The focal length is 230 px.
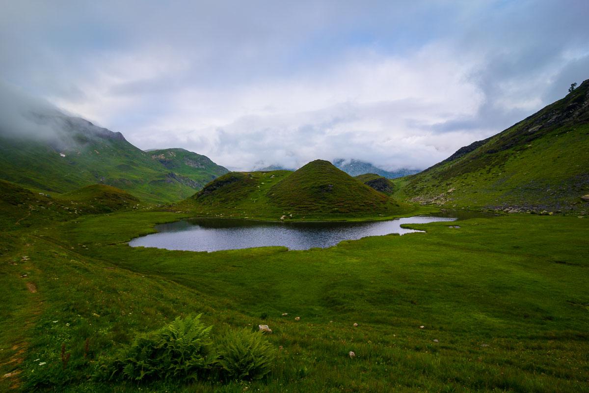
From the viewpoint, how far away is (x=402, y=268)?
1515 inches

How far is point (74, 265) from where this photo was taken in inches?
1286

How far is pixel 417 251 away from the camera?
50.2 meters

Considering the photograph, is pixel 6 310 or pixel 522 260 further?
pixel 522 260

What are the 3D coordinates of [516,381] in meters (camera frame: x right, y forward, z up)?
(10.24, 10.55, -8.52)

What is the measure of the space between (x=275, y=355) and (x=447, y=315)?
898 inches

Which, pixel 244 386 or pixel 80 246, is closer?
pixel 244 386

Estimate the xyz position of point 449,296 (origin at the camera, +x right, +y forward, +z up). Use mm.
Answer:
(19069, 28203, -12360)

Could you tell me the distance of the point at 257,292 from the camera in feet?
108

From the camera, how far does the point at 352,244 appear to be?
61.7 meters

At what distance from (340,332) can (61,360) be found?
17.1 meters

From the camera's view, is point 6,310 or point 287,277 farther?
point 287,277

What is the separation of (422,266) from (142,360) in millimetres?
41941

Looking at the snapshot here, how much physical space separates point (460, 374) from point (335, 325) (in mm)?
11884

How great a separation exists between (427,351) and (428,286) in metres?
18.1

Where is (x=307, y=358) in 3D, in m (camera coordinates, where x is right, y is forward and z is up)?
(0.72, 12.16, -8.61)

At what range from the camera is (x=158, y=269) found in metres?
44.1

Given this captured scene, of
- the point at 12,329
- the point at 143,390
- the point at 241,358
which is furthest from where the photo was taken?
the point at 12,329

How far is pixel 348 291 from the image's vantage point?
101ft

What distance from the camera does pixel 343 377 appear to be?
1022 cm

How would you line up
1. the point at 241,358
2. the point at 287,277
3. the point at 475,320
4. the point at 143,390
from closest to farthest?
the point at 143,390 < the point at 241,358 < the point at 475,320 < the point at 287,277

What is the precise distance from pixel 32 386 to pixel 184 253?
169 ft

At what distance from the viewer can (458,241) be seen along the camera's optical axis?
2285 inches
